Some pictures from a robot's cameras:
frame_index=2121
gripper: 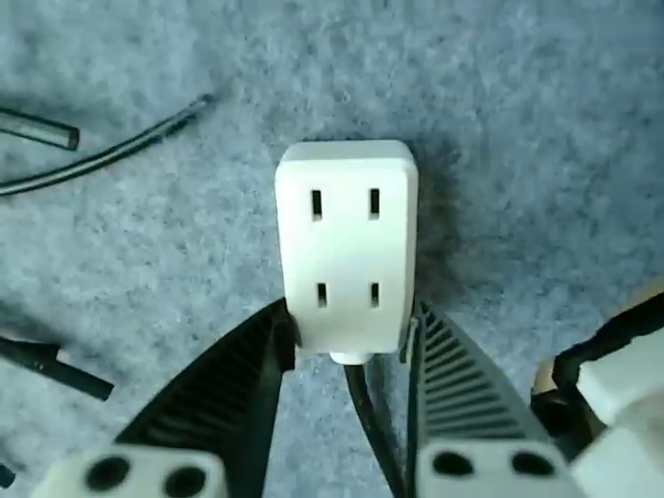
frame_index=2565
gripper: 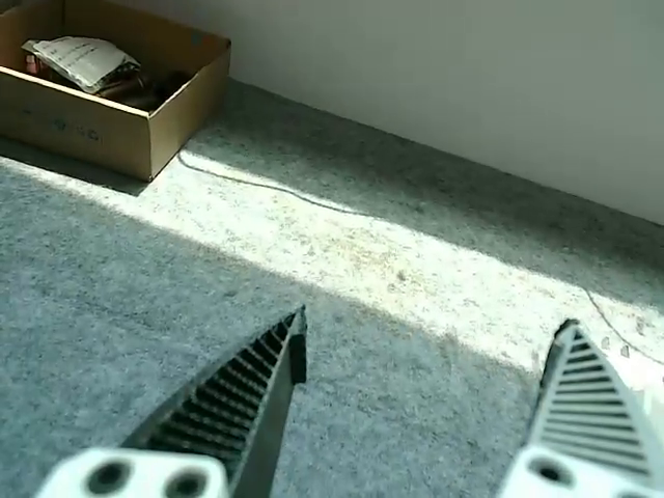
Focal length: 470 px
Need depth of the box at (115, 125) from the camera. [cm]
29.5 cm
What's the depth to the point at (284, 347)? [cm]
11.2 cm
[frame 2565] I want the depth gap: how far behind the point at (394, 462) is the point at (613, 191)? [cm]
22.0 cm
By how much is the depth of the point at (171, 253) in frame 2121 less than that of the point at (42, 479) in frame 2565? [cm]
5.4 cm
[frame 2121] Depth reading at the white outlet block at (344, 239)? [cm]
10.4 cm
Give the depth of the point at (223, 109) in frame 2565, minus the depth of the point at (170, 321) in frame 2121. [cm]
27.7 cm
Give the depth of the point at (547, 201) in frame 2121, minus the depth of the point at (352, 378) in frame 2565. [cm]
-12.8 cm
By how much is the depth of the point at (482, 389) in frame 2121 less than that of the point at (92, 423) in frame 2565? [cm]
10.9 cm
